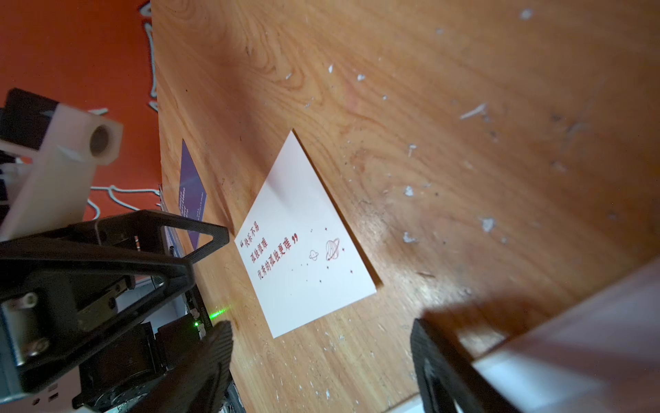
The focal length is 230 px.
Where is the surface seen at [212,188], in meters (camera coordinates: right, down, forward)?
(-0.128, -0.015, 0.266)

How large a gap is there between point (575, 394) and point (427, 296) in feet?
0.141

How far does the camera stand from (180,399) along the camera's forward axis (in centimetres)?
6.3

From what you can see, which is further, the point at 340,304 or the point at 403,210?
the point at 340,304

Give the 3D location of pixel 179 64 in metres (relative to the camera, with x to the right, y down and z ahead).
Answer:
(-0.172, -0.153, 0.275)

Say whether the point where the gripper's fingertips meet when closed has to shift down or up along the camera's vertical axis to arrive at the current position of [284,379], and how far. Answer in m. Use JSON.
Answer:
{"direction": "down", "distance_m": 0.095}

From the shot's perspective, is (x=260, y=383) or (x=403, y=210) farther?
(x=260, y=383)

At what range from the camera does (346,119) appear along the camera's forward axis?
109 millimetres

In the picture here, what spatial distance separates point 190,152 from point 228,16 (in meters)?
0.179

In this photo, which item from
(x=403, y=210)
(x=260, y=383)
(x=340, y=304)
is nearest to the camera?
(x=403, y=210)

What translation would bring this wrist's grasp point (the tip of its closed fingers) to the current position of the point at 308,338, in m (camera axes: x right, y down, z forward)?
(-0.011, 0.040, 0.070)

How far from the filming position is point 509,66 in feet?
0.215

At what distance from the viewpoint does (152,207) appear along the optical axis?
560mm

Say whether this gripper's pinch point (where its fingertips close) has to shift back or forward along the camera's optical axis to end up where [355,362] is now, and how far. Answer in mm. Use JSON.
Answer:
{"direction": "forward", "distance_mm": 38}

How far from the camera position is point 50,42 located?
1.065 ft

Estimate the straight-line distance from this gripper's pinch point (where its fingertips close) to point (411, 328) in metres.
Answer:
0.039

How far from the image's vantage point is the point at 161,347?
352 mm

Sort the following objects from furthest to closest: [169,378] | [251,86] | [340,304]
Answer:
[251,86] > [340,304] > [169,378]

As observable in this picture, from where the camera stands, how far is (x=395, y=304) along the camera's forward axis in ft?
0.348

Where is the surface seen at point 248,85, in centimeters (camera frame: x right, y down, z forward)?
(-5.5, -8.0, 16.8)

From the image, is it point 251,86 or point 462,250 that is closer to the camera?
point 462,250

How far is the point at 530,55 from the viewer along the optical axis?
0.204ft

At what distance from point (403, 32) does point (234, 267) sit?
0.244 m

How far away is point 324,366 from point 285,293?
5.3 cm

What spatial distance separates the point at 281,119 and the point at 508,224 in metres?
0.125

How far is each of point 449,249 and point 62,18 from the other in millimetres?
532

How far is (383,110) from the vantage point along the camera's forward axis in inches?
3.74
